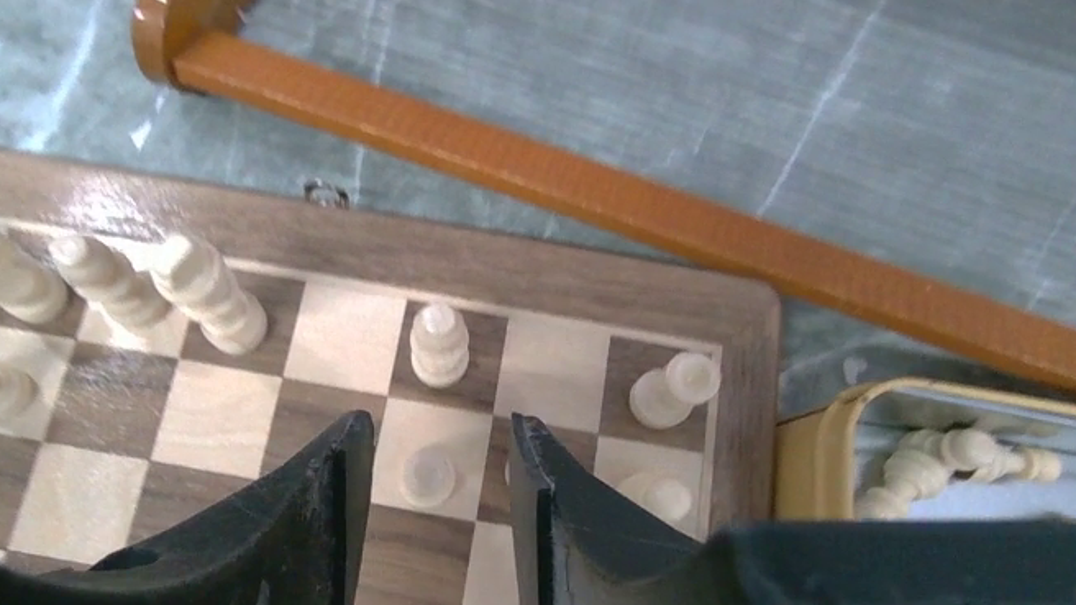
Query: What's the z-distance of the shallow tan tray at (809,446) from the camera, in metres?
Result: About 0.192 m.
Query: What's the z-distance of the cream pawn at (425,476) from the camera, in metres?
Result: About 0.199 m.
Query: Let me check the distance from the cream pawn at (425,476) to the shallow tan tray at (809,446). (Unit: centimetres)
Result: About 10.5 cm.
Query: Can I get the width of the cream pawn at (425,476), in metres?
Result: About 0.015 m.
